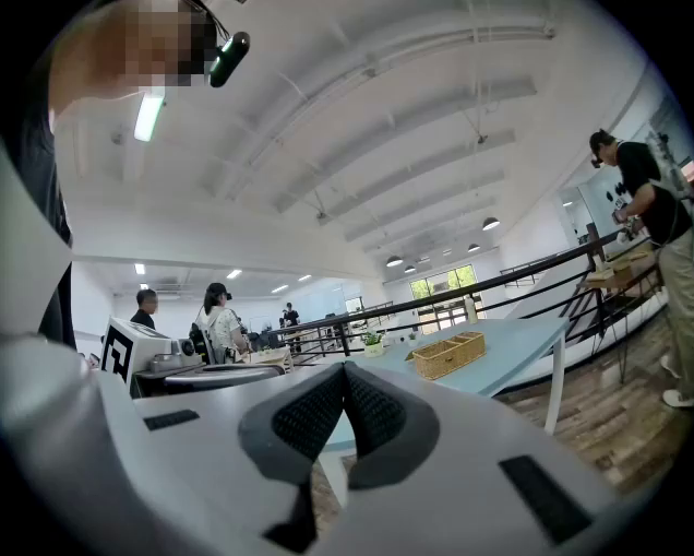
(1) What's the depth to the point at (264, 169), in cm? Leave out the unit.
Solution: 234
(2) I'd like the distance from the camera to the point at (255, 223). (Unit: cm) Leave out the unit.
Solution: 289
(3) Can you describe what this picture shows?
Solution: A wide-angle view from a gripper shows a bright white room with a light blue table holding a basket and a small plant, dark railings, and several people standing around, some wearing head-mounted gear.
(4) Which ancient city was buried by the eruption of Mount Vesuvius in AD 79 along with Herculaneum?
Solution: Pompeii was buried by that eruption.
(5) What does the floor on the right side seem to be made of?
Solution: It seems to be made of wood or wood-look planks.
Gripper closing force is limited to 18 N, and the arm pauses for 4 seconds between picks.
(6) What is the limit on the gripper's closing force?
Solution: The gripper's closing force is limited to 18 N.
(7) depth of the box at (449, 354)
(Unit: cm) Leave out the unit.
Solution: 53
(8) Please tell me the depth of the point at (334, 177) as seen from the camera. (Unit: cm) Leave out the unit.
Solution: 313
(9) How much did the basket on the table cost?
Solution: I can't tell the basket's price from the photo.
